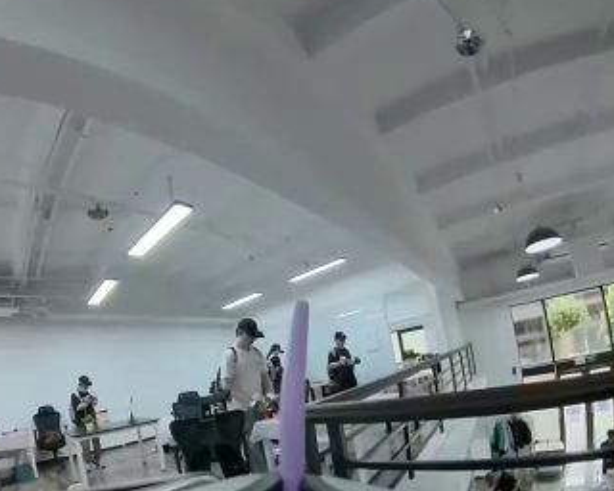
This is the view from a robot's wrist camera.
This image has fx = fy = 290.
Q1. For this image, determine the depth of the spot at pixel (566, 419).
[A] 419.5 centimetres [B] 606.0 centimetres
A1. A

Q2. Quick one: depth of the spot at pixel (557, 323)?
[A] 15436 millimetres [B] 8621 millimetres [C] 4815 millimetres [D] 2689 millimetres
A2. C

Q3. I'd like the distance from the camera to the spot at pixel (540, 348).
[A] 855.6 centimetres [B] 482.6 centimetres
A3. B

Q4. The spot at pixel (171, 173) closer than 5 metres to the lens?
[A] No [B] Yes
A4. B

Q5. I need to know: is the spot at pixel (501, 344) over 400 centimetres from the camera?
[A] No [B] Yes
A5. B

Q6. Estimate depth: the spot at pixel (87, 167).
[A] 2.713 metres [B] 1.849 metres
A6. A

